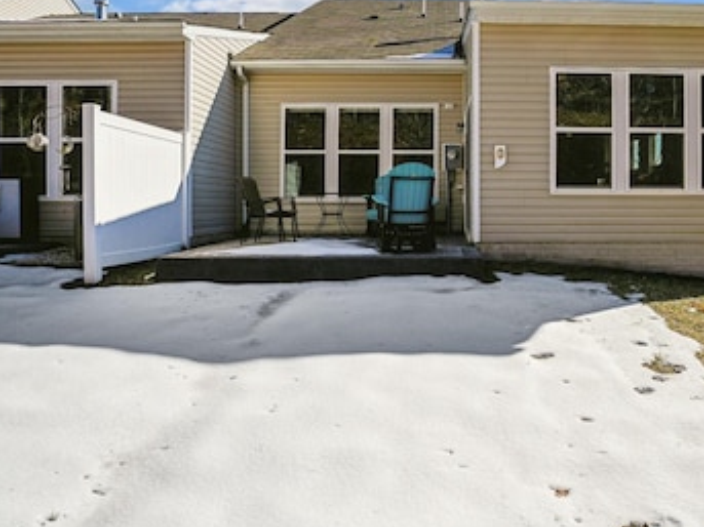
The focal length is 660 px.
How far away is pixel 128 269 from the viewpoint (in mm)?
7537

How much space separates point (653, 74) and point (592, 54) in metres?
0.83

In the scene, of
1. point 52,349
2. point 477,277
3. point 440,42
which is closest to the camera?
point 52,349

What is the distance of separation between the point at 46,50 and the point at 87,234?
163 inches

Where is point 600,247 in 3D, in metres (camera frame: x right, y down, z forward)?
(3.06, -0.20, 7.80)

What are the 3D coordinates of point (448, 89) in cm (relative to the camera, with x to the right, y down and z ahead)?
(152, -275, 1007)

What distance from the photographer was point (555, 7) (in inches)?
285

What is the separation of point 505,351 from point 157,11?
13522 millimetres

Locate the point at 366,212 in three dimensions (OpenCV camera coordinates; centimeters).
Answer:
(25, -82, 1032)

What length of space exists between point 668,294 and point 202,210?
6.20 meters

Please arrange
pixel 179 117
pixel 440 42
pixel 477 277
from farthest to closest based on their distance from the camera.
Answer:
1. pixel 440 42
2. pixel 179 117
3. pixel 477 277

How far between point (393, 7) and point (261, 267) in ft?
29.2

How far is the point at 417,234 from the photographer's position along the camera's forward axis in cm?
751

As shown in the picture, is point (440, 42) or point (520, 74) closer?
point (520, 74)

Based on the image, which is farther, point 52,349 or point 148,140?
point 148,140

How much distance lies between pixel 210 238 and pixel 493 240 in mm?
4113

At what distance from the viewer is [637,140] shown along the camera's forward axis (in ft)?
25.1

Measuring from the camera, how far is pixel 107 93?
943cm

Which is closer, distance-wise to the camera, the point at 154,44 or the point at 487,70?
the point at 487,70

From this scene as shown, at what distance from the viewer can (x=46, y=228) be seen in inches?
385

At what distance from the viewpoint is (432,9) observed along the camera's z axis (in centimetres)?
1351

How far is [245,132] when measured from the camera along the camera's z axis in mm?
10475

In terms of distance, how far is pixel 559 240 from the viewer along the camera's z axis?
7.81 meters
